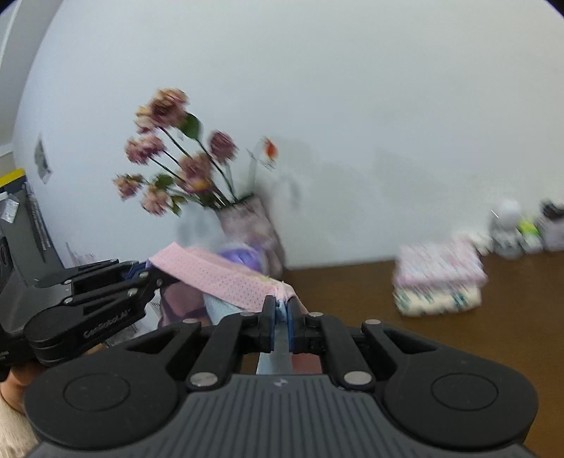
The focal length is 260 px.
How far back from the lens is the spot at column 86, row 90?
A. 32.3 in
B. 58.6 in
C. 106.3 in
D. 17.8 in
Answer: A
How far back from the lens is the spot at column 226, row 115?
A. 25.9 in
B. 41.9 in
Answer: A
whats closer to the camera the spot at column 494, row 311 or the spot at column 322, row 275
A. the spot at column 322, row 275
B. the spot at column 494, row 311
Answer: B
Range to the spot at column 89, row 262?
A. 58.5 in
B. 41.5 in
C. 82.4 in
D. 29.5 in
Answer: A
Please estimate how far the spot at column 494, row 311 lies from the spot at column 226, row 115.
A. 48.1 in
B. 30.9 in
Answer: B
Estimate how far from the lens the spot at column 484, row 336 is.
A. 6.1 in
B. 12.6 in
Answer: B
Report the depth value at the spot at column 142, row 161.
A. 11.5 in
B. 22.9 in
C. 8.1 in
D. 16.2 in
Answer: B
